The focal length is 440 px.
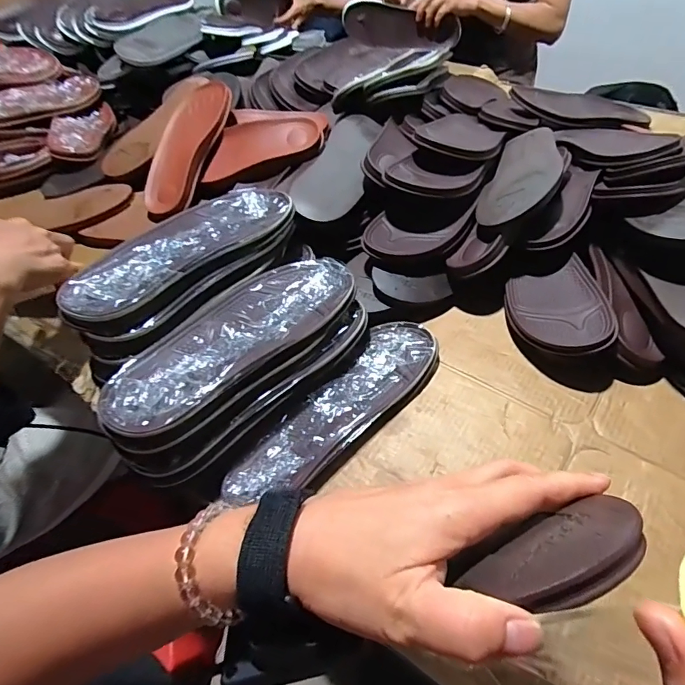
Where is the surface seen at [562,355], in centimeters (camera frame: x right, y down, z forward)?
(23.4, 1.5, 44.1)

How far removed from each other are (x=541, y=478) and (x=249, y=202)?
1.555ft

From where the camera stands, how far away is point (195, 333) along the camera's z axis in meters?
0.45

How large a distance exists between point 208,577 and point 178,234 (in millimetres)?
383

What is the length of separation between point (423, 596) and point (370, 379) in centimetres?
31.6

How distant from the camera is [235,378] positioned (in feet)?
1.36

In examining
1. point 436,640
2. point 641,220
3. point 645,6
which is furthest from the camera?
point 645,6

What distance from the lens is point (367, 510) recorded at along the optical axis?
20.5cm

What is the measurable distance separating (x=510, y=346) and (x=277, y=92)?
2.133 ft

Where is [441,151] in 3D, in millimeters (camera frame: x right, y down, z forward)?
(137, -254, 586)

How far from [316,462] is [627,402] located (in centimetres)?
32.5

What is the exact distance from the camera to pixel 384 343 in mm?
504

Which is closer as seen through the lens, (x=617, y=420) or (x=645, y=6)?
(x=617, y=420)

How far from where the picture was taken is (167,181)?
708 millimetres

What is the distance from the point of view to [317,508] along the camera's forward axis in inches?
8.41

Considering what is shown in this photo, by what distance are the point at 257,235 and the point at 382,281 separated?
0.490ft

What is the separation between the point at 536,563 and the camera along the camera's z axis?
171 millimetres

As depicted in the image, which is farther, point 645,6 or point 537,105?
point 645,6

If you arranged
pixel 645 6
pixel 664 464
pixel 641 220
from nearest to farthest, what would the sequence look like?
pixel 664 464
pixel 641 220
pixel 645 6

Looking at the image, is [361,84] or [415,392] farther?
[361,84]

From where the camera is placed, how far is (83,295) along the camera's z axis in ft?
1.40

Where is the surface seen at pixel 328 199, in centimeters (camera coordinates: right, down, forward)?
(-1.4, -19.2, 61.2)

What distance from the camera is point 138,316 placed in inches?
16.97
